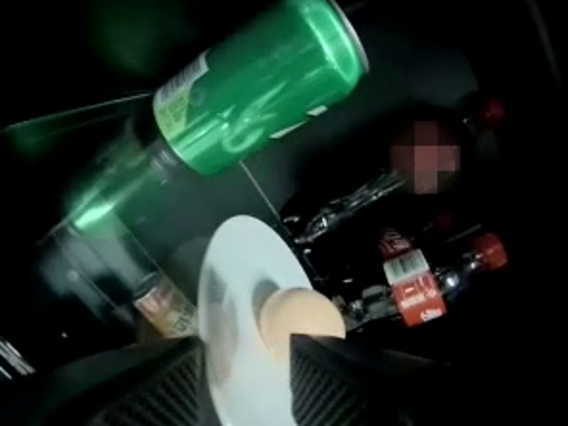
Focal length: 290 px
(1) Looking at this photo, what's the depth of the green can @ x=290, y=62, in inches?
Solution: 5.0
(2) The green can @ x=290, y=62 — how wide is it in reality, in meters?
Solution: 0.057
